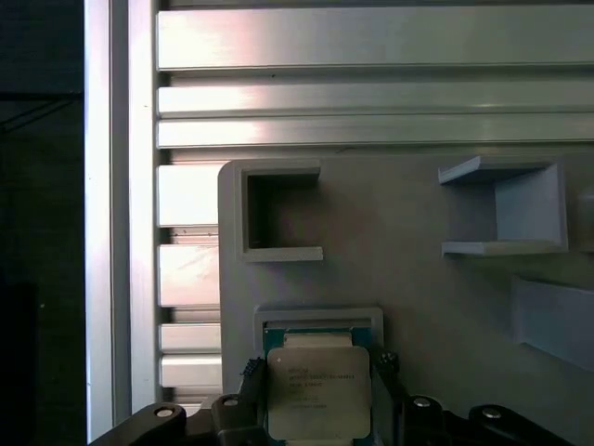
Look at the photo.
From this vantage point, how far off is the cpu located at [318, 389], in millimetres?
152 mm
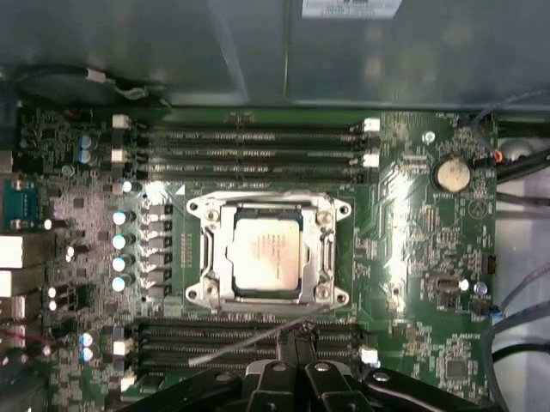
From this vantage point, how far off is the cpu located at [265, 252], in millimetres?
208 mm
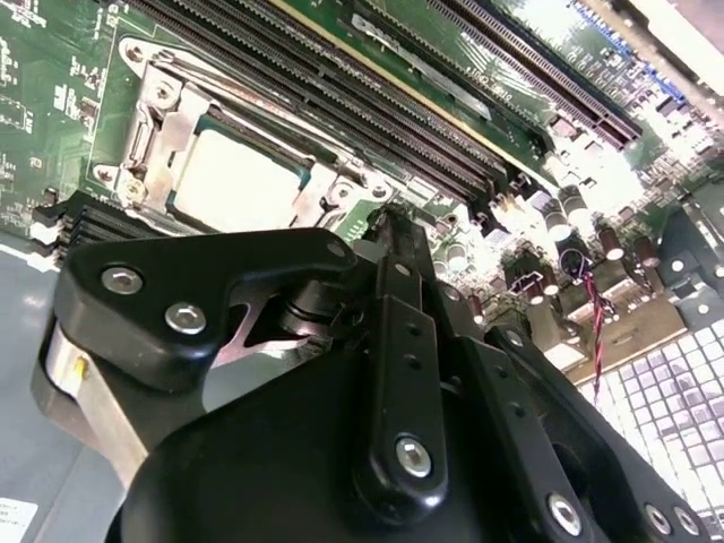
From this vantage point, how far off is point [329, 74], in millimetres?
140 mm
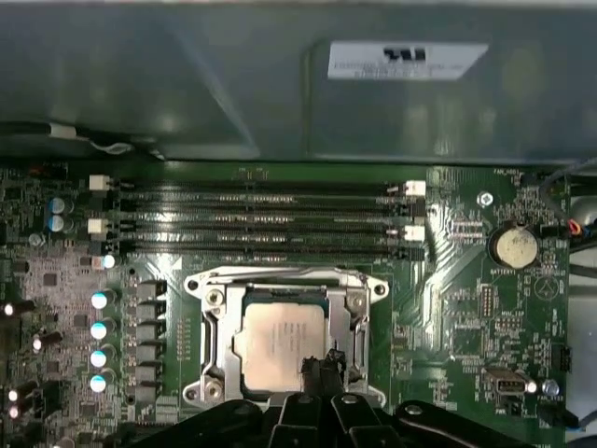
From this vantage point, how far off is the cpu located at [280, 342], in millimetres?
180 mm
